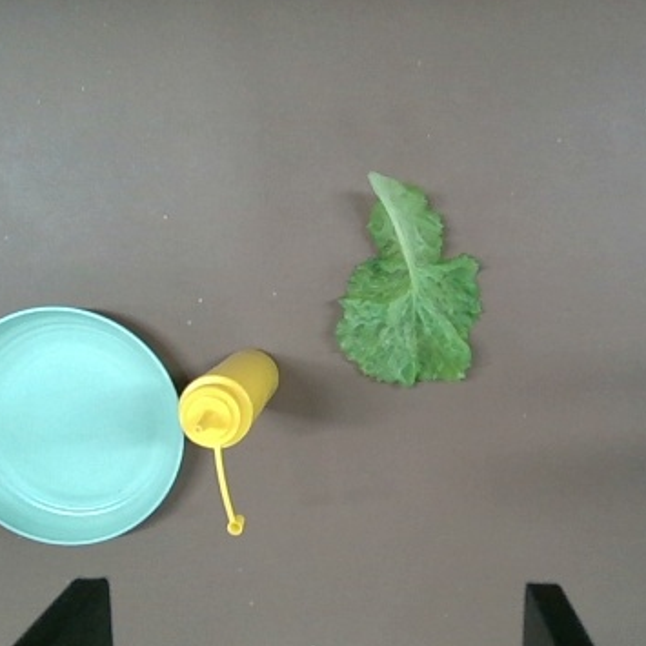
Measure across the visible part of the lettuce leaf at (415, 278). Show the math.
Physical span ≈ 14.2 cm
Edges: (395, 382), (430, 207)
Span in pixels = √((430 - 395)² + (382 - 207)²) = 178 px
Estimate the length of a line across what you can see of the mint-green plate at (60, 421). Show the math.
Physical span ≈ 19.6 cm
Edges: (61, 308), (61, 543)
Span in pixels = 543 - 308 = 235 px
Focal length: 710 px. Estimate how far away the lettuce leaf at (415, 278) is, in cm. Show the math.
Depth = focal length × physical span / span in pixels = 710 × 14.2 / 178 = 56.6 cm
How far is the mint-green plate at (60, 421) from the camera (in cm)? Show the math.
Depth = focal length × physical span / span in pixels = 710 × 19.6 / 235 = 59.2 cm
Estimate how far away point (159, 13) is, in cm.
54.5
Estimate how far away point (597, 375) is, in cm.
58.2
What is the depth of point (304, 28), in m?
0.55
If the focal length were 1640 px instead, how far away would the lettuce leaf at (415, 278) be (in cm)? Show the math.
Depth = focal length × physical span / span in pixels = 1640 × 14.2 / 178 = 130.8 cm
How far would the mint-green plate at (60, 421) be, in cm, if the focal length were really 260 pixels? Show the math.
Depth = focal length × physical span / span in pixels = 260 × 19.6 / 235 = 21.7 cm
